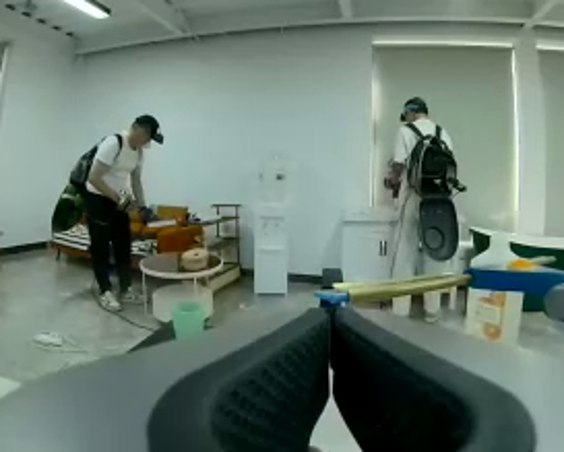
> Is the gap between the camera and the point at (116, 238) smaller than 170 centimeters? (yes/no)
No.
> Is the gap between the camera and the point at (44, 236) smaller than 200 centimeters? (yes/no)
No.
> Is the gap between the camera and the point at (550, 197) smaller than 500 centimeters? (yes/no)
Yes.
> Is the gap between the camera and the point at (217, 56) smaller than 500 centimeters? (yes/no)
Yes.
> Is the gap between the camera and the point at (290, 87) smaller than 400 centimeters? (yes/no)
Yes.
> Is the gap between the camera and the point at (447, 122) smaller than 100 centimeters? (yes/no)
No.
